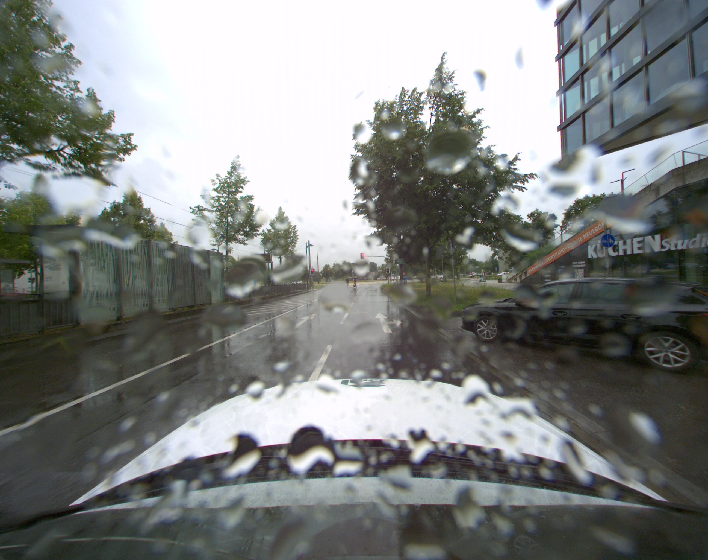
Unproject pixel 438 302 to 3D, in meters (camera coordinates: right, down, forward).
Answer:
(3.97, 1.16, 13.22)

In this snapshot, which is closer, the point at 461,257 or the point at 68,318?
the point at 68,318

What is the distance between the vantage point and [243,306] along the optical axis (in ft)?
49.0

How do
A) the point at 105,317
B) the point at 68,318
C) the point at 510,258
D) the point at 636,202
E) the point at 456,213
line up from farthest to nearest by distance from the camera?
1. the point at 510,258
2. the point at 636,202
3. the point at 456,213
4. the point at 105,317
5. the point at 68,318

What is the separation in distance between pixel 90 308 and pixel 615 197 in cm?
1923

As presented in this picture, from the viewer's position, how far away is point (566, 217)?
2732 inches

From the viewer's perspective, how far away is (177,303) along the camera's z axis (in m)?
10.7

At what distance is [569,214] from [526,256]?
19.1 m

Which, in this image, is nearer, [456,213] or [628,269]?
[456,213]

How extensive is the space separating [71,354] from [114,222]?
40.2 meters

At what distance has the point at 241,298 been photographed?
16203mm

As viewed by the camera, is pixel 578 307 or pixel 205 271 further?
pixel 205 271

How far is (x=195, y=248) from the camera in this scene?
11.9m

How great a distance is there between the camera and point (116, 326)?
790cm

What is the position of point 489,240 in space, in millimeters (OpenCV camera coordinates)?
(6275, -1809, 12727)

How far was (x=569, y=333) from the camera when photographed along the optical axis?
4.89 meters

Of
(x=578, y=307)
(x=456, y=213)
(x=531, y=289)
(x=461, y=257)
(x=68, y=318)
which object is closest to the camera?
(x=578, y=307)

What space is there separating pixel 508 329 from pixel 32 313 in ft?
35.2

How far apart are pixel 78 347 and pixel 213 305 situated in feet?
22.3

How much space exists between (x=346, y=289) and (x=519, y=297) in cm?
3607

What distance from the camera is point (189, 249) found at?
11.8 meters

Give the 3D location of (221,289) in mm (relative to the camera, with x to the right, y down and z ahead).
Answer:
(-7381, 577, 14232)

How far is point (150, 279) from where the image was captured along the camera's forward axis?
9.47 meters
